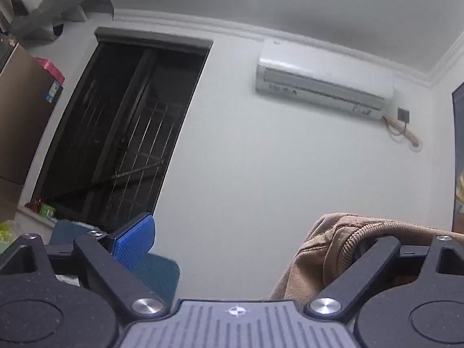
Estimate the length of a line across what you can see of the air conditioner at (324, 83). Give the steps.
Real size ≈ 33.0 cm
Opposite edges: (319, 104), (332, 51)
Apparent size = √((332 − 319)² + (104 − 51)²) = 55 px
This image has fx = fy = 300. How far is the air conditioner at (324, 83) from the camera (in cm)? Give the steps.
Distance from the camera = focal length × real size / apparent size = 300 × 33.0 / 55 = 180.0 cm
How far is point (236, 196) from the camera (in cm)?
163.6
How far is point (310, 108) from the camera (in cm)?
180.2
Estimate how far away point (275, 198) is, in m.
1.62
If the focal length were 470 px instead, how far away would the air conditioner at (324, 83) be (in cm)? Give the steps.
Distance from the camera = focal length × real size / apparent size = 470 × 33.0 / 55 = 282.0 cm
